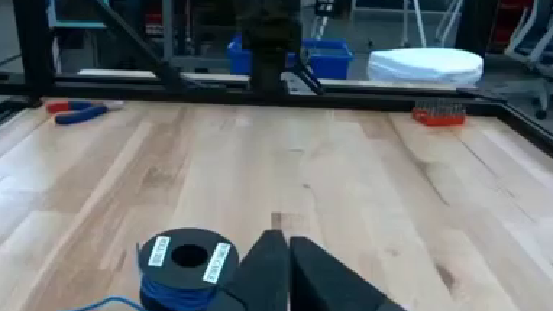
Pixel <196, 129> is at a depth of 25 inches.
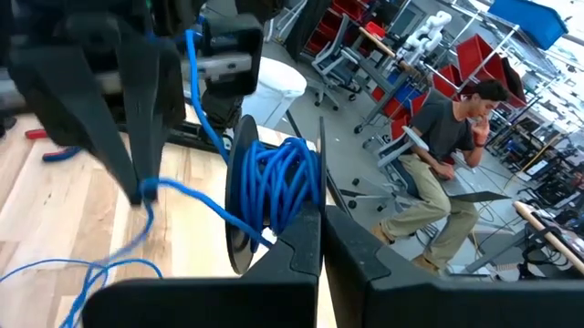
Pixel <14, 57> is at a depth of 5 inches.
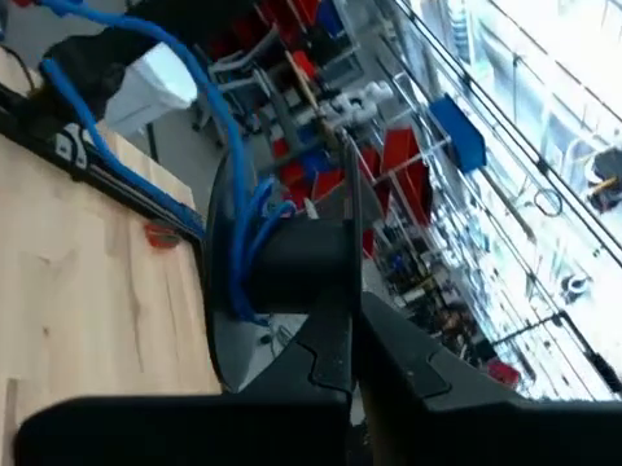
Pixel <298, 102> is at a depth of 156 inches.
